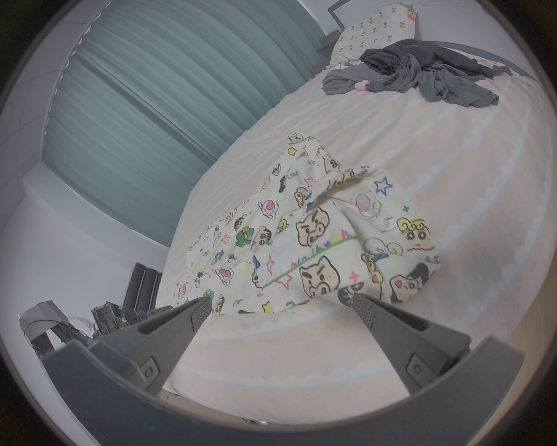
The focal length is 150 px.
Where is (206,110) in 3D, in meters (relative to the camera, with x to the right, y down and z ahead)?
(-0.642, -1.018, 1.078)

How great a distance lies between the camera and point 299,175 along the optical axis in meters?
0.260

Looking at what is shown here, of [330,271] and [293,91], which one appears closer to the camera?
[330,271]

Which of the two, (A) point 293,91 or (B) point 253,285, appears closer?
(B) point 253,285

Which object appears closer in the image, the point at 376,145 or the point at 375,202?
the point at 375,202

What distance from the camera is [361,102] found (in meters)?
0.313

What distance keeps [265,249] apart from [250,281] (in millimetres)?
74

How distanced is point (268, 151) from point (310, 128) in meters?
0.179

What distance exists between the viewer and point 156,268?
1755 millimetres

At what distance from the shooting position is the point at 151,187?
1.422 meters

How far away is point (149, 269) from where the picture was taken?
1656 mm

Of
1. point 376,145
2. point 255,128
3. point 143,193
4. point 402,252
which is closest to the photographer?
point 402,252

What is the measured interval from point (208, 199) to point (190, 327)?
75.8 cm

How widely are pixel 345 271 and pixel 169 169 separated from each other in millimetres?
1854

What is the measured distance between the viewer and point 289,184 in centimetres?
25.6

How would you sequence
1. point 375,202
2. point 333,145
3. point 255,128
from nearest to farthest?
point 375,202 < point 333,145 < point 255,128

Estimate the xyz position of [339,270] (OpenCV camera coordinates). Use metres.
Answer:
(0.055, 0.042, 0.124)

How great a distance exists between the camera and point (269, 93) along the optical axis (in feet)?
3.582

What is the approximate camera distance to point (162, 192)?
1.511 m

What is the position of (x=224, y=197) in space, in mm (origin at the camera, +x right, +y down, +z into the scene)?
(-209, -98, 563)

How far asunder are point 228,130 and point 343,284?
1.548 m

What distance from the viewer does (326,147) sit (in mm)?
299

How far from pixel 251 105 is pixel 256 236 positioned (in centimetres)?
139.0
